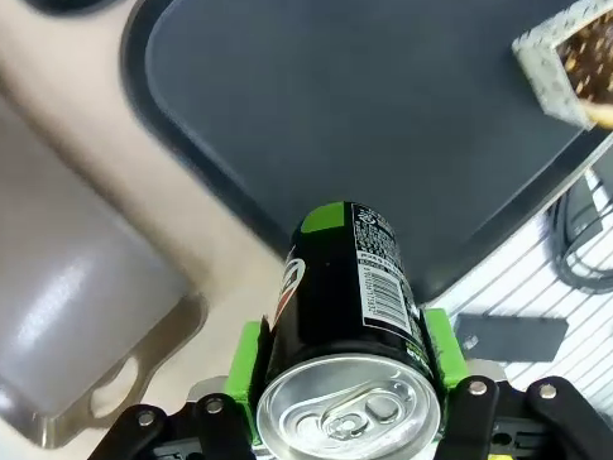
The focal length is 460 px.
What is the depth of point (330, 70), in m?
0.262
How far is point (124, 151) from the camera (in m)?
0.281
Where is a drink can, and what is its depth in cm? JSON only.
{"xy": [348, 324], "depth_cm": 11.9}
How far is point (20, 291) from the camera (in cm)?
31.6
